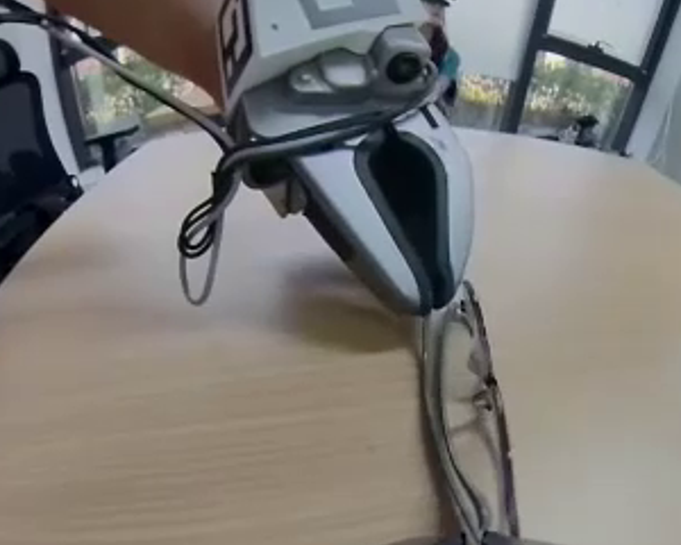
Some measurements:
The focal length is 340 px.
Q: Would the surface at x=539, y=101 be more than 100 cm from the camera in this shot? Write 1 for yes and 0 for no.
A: 1
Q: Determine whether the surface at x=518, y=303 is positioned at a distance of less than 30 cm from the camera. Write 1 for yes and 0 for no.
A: 1
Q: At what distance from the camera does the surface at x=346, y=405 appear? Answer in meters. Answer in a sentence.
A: The distance from the camera to the surface at x=346, y=405 is 0.159 m.
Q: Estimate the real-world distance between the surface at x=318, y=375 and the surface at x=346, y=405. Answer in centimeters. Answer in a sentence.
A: In the real scene, the surface at x=318, y=375 and the surface at x=346, y=405 are separated by 2.4 cm, point to point.
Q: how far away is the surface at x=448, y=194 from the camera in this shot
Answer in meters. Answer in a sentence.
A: The distance between the lens and the surface at x=448, y=194 is 0.182 m.
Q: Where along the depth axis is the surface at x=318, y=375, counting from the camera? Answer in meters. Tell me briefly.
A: The surface at x=318, y=375 is at a depth of 0.177 m.
